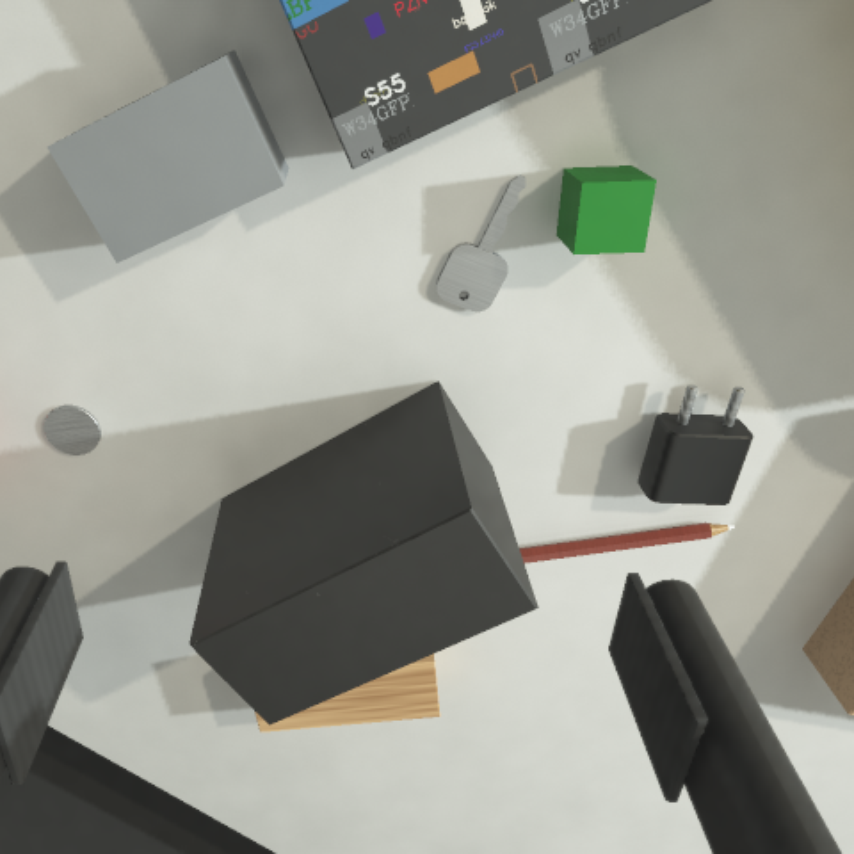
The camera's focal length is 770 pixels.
(1) Report fingertip-to-coin range. Measure in cm. Just the number.
Solution: 24.0
(2) How far is the block at pixel [173, 159] beyond where the jaws currently end, along the gripper axis? Measure in cm. Just the number.
Solution: 16.7
(3) Where do I need to move, side to side and up and down, to be pointing at the block at pixel [173, 159]? Measure in cm. Just the number. Count left and up as positive.
Solution: +5.8, +3.5
